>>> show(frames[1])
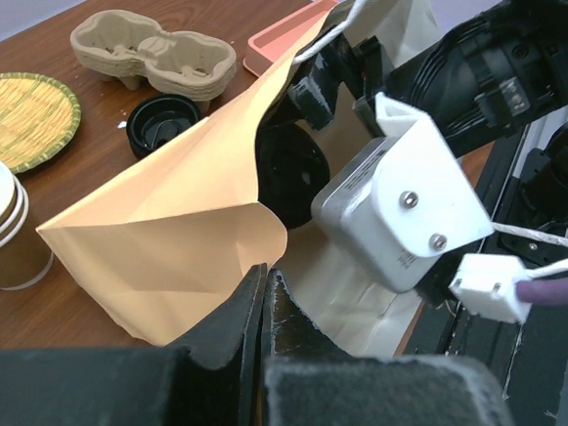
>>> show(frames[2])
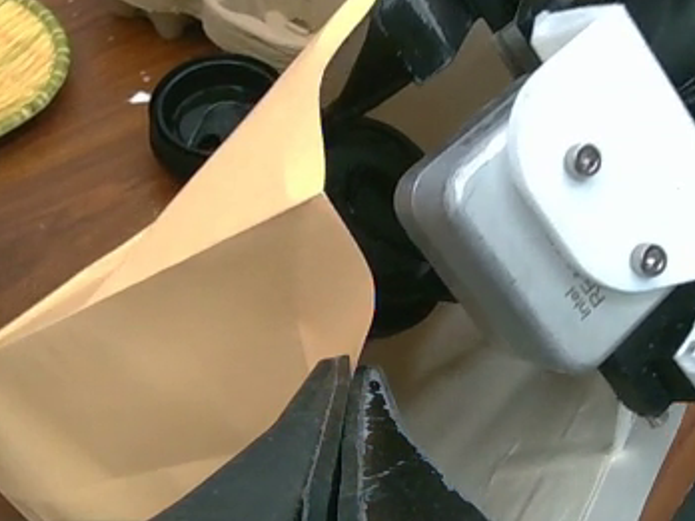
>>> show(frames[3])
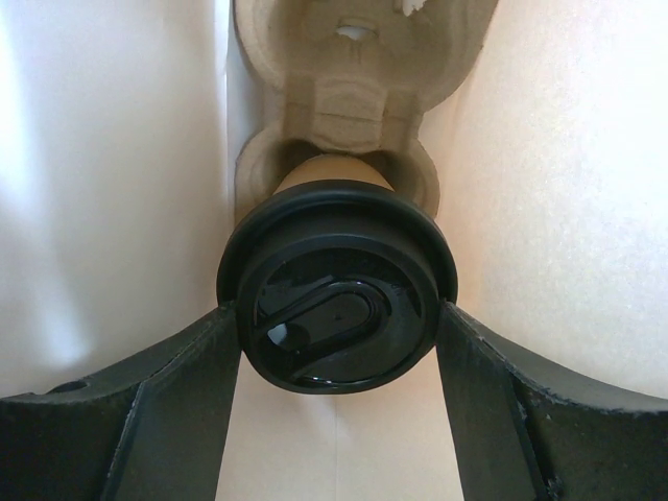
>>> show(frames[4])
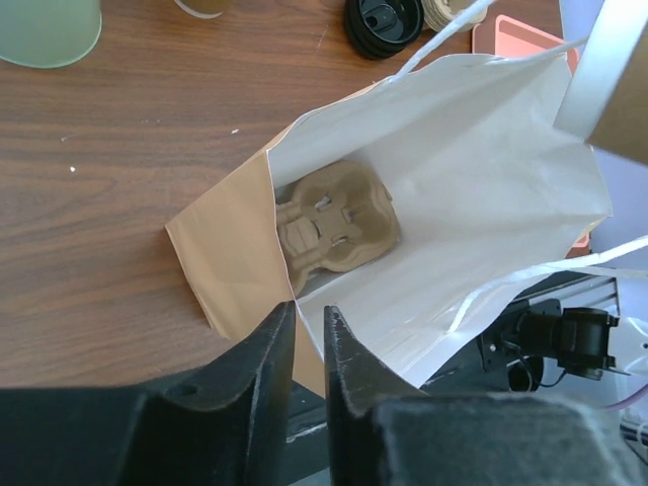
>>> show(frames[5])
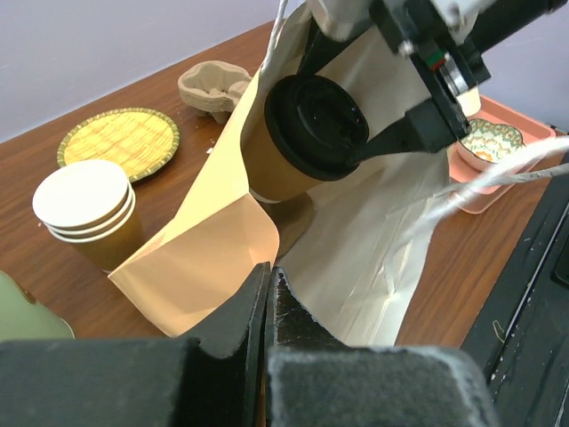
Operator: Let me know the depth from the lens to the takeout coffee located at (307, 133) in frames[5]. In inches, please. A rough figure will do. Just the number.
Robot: 9
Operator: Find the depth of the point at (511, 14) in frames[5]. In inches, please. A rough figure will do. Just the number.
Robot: 6
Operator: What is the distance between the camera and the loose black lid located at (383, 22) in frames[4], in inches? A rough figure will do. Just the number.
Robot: 18
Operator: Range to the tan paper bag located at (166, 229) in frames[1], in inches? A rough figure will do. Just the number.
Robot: 6
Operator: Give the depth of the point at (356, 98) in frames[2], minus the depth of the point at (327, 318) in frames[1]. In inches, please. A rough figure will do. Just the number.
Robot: -6
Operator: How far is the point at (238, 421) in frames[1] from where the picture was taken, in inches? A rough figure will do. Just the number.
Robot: 2
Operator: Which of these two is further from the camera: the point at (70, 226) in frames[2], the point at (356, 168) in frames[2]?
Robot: point at (70, 226) in frames[2]
